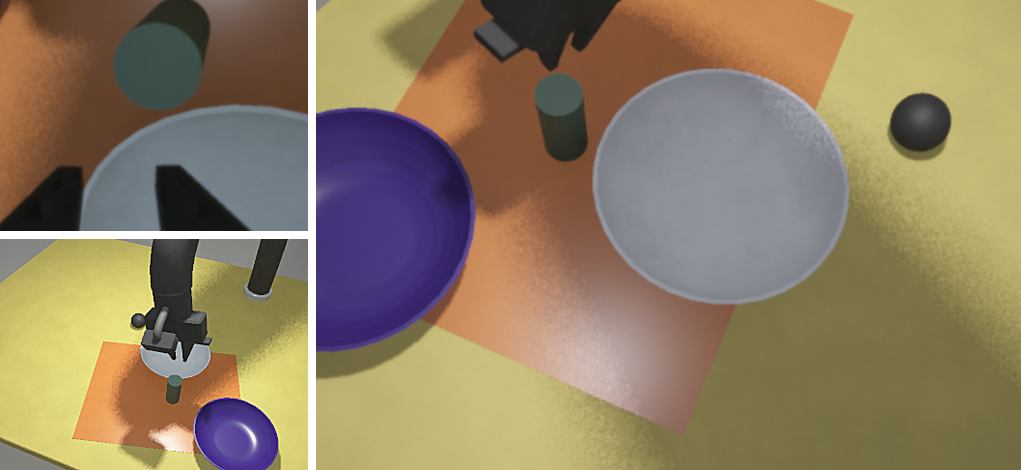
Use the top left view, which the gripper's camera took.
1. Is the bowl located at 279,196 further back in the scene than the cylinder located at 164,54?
Yes
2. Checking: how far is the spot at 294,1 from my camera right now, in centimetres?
Approx. 19.2 cm
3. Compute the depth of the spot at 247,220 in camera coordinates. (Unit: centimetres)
Approx. 23.7 cm
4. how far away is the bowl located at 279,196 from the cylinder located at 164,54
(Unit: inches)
Approx. 5.0 in
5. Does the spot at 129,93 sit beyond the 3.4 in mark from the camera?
Yes
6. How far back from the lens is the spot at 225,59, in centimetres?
Approx. 20.7 cm
